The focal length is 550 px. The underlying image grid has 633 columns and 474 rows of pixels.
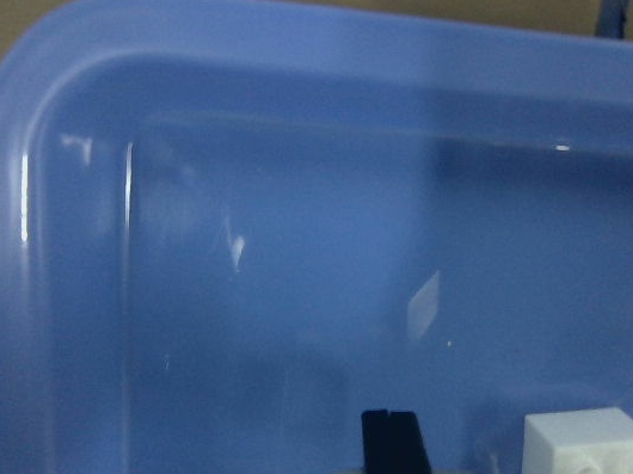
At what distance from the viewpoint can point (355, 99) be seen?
5.27 inches

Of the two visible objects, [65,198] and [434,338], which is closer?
[65,198]

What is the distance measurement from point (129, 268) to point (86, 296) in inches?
0.65

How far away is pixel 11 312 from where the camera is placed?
121mm

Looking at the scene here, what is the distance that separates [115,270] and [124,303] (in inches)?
0.40

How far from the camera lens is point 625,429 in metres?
0.16

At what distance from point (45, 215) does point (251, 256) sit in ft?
0.17

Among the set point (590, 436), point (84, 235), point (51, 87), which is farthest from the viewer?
point (590, 436)

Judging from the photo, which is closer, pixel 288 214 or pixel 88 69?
pixel 88 69

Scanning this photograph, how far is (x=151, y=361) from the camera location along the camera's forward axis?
0.518 ft

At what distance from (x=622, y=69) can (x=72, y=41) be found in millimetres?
119

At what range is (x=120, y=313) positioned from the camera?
154mm

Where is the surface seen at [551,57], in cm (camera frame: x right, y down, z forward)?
(5.3, -4.0, 12.3)

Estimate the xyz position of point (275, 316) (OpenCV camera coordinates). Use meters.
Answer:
(-0.012, 0.023, 0.159)

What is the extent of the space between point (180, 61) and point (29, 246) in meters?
0.05

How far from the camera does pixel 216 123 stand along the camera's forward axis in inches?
5.80

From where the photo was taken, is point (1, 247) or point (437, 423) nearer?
point (1, 247)

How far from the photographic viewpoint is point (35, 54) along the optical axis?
114 mm

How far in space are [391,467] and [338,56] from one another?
92 millimetres

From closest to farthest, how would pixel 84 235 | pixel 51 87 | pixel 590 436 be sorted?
pixel 51 87 → pixel 84 235 → pixel 590 436

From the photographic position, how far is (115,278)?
0.494 feet

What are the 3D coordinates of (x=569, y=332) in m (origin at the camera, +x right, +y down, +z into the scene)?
(0.078, 0.030, 0.167)

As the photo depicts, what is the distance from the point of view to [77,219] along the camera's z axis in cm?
13.1
